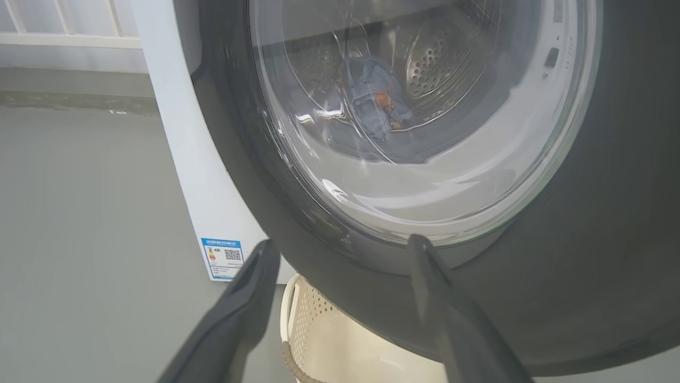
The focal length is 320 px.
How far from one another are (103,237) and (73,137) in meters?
0.490

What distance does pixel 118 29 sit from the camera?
1004mm

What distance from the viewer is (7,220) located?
2.339ft

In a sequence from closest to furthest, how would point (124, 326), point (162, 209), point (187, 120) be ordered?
point (187, 120)
point (124, 326)
point (162, 209)

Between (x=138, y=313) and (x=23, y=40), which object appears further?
(x=23, y=40)

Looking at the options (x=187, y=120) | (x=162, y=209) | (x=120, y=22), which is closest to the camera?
(x=187, y=120)

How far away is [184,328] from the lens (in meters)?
0.534

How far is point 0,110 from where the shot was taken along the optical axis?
1079 mm

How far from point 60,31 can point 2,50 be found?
29.7 centimetres

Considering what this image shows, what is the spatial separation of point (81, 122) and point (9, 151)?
0.206m

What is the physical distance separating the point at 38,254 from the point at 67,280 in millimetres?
119

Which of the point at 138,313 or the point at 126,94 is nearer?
the point at 138,313

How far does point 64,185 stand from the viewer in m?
0.806

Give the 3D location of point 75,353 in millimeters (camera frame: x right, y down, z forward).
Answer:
(-409, 251, 490)

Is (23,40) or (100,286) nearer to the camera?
(100,286)

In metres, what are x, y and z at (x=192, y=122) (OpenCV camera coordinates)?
(-0.187, -0.087, 0.410)

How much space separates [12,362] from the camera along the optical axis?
18.54 inches

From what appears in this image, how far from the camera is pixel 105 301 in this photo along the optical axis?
0.569 meters

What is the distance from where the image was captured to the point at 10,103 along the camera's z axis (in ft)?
3.555

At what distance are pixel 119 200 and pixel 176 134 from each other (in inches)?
19.32

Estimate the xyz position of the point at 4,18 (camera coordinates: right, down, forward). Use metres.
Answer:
(-1.091, -0.562, 0.992)

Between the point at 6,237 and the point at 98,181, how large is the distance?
216mm

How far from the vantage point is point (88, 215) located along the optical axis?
73.6 cm
